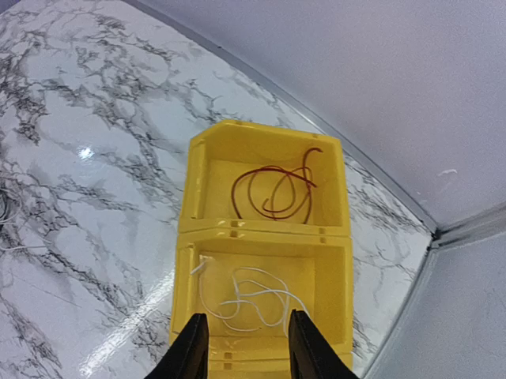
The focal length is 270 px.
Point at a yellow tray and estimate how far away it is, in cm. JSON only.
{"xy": [232, 148], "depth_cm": 32.8}
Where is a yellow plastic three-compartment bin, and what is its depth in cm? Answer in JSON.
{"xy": [258, 237], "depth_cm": 24.8}
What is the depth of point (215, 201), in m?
0.335
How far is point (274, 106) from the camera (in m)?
0.413
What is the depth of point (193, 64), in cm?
42.0
